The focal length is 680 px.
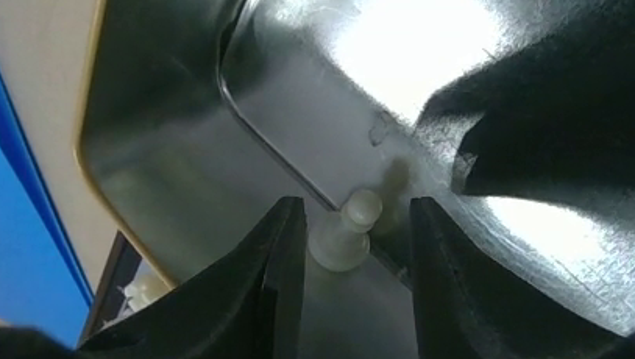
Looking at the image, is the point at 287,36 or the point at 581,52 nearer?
the point at 581,52

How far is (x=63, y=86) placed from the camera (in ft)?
0.810

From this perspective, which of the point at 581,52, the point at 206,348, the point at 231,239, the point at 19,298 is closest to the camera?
the point at 206,348

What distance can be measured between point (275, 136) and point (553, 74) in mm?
82

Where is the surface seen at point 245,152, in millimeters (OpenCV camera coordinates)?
(-19, -8, 185)

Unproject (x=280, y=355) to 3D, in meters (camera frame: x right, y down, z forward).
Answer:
(-0.005, 0.026, 0.103)

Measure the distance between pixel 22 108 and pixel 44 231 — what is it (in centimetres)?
5.7

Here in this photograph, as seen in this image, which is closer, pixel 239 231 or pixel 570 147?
pixel 570 147

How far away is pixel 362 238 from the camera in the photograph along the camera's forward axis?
0.580 feet

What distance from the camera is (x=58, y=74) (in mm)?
244

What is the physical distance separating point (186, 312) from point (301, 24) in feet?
0.297

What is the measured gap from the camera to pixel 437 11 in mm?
134

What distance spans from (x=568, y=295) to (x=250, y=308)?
0.087 metres

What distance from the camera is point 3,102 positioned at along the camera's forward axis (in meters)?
0.276

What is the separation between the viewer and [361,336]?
0.165 metres

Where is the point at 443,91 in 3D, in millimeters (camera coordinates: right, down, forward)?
(27, -19, 143)

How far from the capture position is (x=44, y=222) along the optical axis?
297 mm

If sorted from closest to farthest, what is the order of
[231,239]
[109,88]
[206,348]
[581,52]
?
[206,348] < [581,52] < [109,88] < [231,239]

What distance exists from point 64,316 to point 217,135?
0.654ft

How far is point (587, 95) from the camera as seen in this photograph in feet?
0.404

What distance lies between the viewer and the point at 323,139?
0.174 m

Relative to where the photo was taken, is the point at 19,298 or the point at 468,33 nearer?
the point at 468,33

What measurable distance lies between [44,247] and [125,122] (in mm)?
172
